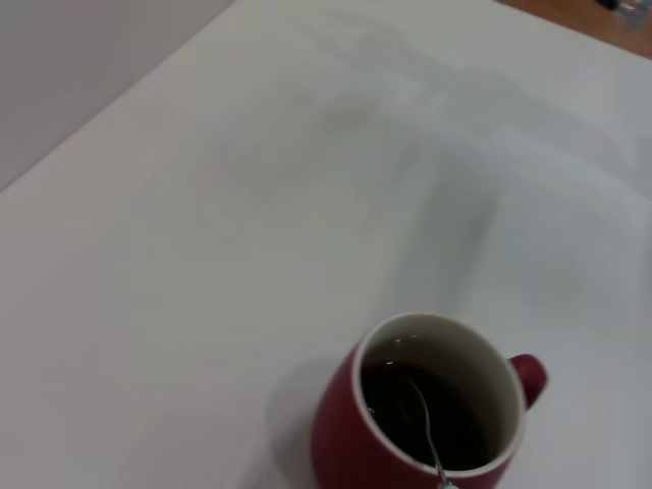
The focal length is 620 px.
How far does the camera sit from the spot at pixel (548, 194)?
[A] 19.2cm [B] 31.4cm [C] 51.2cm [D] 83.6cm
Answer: [C]
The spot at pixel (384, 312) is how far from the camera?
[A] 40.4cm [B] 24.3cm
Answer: [A]
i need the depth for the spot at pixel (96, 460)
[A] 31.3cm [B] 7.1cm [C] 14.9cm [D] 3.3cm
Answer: [A]
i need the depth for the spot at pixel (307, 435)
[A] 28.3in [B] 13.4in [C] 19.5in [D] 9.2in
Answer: [B]
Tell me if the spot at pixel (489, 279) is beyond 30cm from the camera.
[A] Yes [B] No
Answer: [A]
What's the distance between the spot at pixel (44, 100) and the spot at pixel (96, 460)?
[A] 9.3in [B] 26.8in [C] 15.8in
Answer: [A]
